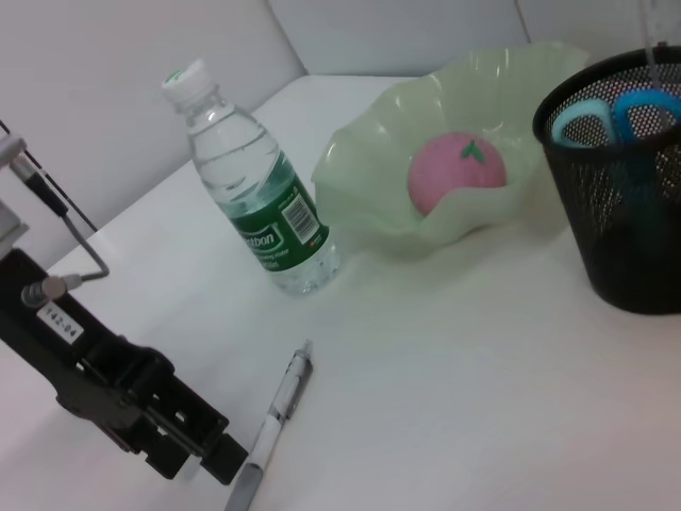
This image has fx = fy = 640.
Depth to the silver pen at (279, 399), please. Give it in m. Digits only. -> 0.396
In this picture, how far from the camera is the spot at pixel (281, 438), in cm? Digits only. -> 38.2
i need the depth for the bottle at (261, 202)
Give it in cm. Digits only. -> 43.7
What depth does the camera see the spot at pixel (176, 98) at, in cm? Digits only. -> 40.8
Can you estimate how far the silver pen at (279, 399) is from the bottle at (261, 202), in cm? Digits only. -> 13.2
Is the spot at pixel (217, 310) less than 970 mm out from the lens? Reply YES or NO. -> YES
